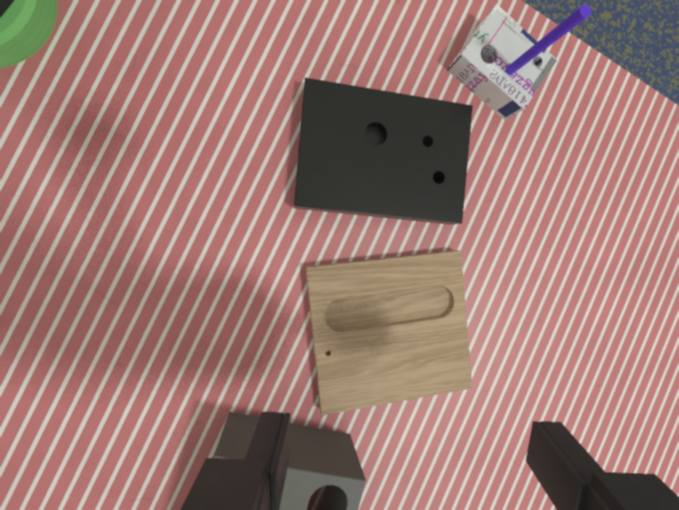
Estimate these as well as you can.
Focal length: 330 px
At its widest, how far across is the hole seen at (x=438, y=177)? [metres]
0.01
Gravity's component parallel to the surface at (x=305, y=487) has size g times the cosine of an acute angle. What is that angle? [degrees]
90
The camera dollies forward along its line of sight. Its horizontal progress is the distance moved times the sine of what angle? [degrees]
9
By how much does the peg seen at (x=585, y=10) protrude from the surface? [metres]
0.06
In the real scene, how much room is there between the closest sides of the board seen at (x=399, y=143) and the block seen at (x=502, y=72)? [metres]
0.02
